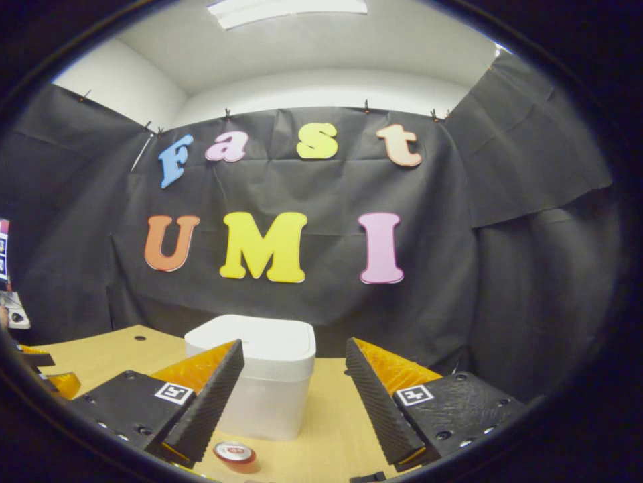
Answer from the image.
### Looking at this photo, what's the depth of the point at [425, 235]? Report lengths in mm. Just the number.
794

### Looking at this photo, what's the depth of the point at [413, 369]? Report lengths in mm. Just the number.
93

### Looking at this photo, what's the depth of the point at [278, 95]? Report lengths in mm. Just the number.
1058

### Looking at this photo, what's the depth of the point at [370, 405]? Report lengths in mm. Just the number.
81

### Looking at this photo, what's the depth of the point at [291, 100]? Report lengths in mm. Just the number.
1022

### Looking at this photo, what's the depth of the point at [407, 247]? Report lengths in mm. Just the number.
781

